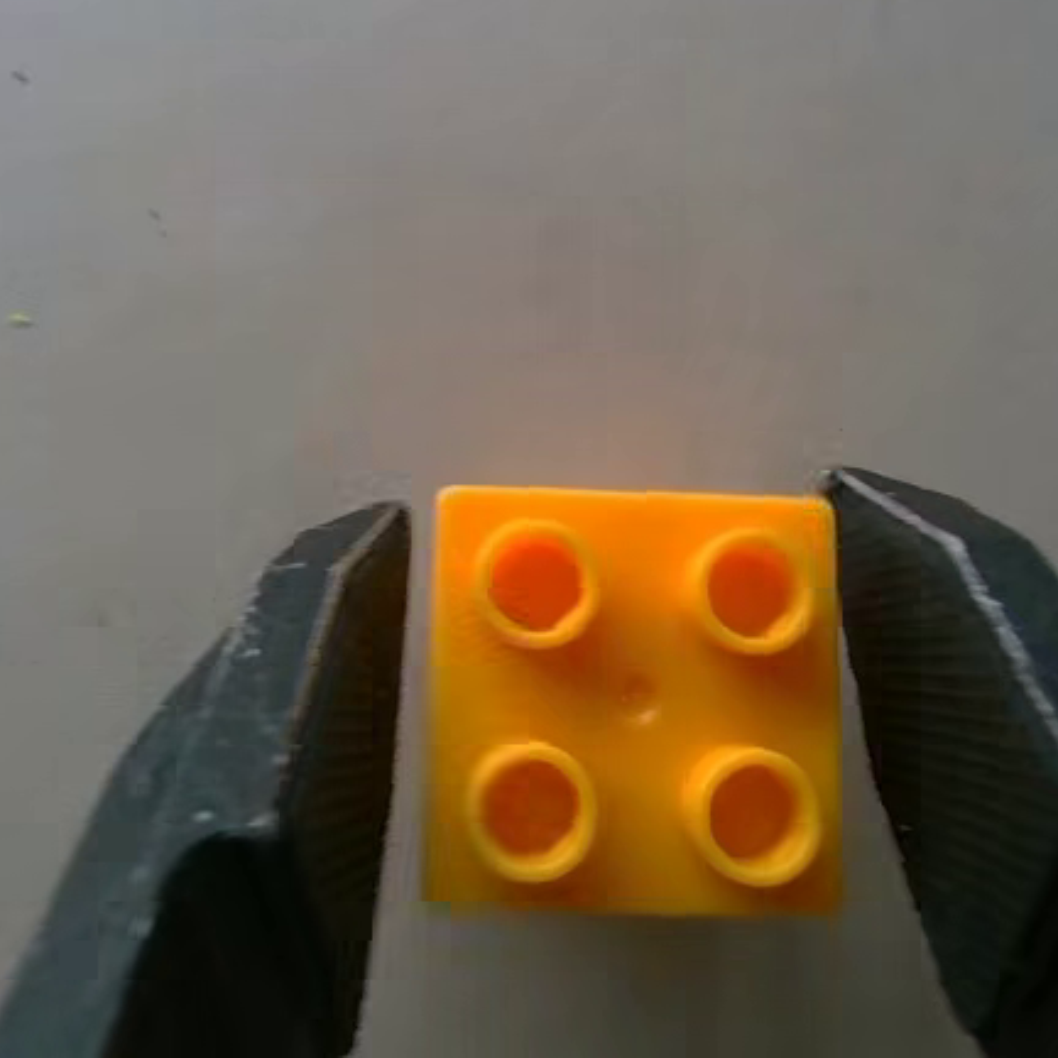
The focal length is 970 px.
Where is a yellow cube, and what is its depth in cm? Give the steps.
Pixel: (633, 699)
Edge pixels: (630, 912), (637, 493)
Span in the image = sqrt((637 - 630)**2 + (912 - 493)**2) = 419 px
Real span ~ 3.6 cm
Depth = focal length * real span / span in the image = 970 * 3.6 / 419 = 8.3 cm
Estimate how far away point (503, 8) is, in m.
0.129
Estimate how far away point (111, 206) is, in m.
0.125
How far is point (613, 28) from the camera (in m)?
0.128
